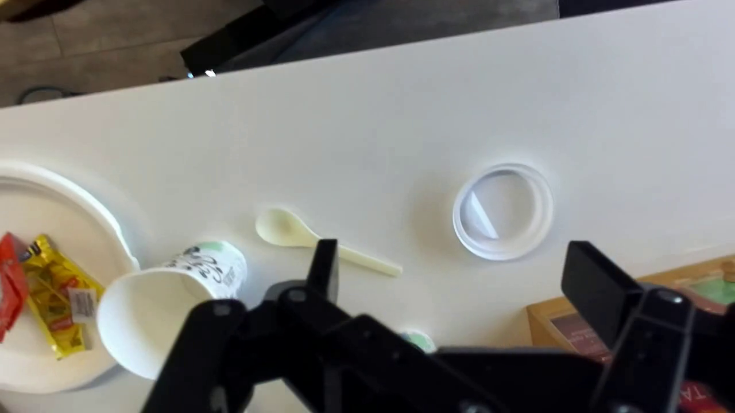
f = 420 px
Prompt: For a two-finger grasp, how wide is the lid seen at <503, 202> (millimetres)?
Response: Approx. 96 mm.

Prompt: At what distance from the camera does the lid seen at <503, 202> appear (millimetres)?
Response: Approx. 402 mm.

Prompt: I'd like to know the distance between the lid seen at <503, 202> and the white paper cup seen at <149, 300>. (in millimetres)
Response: Approx. 318 mm.

